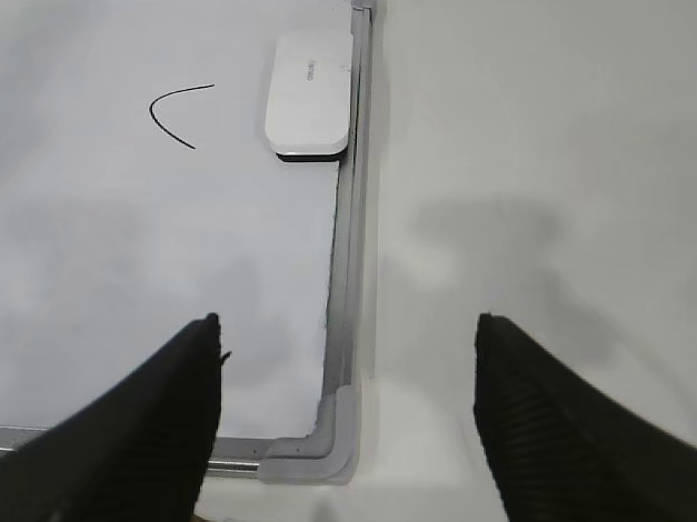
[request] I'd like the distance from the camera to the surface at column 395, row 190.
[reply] It's 40.0 cm away.
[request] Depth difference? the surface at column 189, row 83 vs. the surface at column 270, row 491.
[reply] The surface at column 189, row 83 sits 16.2 cm further back.
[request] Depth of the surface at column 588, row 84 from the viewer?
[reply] 45.4 cm, roughly.
